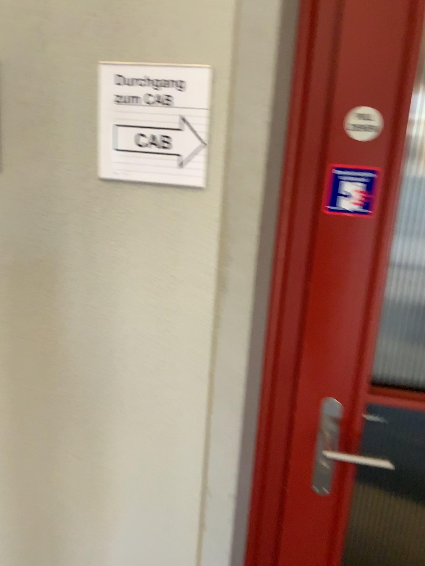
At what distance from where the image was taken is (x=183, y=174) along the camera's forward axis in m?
0.88

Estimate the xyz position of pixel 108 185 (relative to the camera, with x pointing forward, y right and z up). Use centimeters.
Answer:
(93, -20, 18)

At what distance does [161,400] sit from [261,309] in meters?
0.30

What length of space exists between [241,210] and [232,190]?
39 mm

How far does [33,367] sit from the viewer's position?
1.07 meters

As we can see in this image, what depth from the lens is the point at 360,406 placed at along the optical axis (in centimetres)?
96

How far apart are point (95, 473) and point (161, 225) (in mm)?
613

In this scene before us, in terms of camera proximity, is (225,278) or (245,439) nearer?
(225,278)

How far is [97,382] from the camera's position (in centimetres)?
104

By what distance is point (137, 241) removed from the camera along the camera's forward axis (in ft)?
3.09

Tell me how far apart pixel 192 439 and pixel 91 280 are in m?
0.41

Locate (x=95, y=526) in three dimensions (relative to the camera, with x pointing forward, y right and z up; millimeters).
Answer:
(1136, -282, -604)

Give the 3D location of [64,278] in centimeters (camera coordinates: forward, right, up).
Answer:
(100, -31, 0)

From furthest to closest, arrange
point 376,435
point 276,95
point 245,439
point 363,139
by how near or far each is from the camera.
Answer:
point 245,439 > point 376,435 > point 363,139 > point 276,95

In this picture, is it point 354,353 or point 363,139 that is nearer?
point 363,139

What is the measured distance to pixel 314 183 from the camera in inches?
35.7

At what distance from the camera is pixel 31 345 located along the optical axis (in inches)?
41.5

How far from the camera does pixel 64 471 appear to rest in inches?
44.0

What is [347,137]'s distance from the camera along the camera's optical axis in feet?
2.84

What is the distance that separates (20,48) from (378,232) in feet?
2.53

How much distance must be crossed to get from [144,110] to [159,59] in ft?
0.30

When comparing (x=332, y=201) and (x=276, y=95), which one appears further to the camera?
(x=332, y=201)

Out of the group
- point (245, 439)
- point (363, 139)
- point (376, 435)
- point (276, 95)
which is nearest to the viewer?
point (276, 95)
